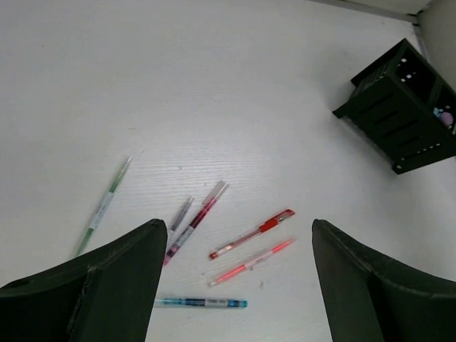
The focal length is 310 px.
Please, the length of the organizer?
0.219 m
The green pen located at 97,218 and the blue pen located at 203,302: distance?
0.166 m
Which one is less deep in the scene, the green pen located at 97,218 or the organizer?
the green pen
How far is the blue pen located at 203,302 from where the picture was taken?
0.395 m
